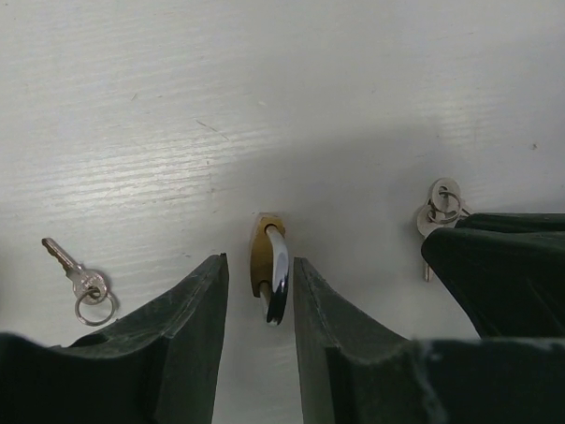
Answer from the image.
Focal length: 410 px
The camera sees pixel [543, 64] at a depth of 17.8 centimeters.
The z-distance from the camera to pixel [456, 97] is 17.6 centimeters.
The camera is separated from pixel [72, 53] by 16.1 centimeters.
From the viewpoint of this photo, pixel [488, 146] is 17.9 centimeters away.
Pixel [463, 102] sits 17.6 centimeters from the camera.
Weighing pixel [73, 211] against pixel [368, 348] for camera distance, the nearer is pixel [368, 348].
